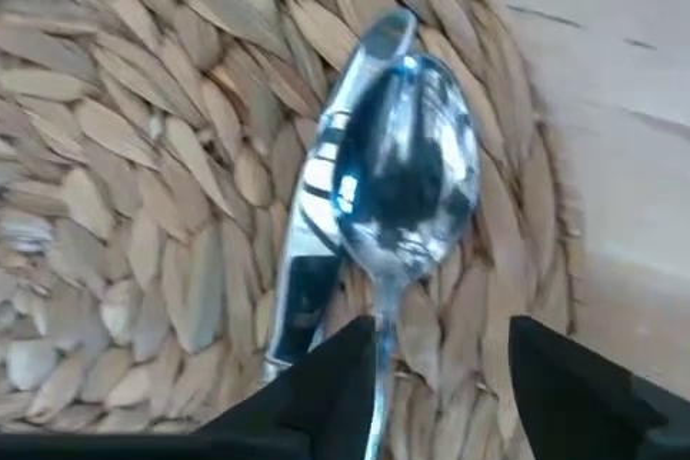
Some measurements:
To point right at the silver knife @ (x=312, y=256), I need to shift 0.04 m to the left and 0.01 m up.
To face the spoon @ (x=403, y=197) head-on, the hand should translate 0.01 m to the left and 0.03 m up.
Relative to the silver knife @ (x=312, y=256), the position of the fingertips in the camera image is lower.
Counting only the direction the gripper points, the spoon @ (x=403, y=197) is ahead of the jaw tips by 0.02 m.
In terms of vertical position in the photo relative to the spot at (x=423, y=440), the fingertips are further up.
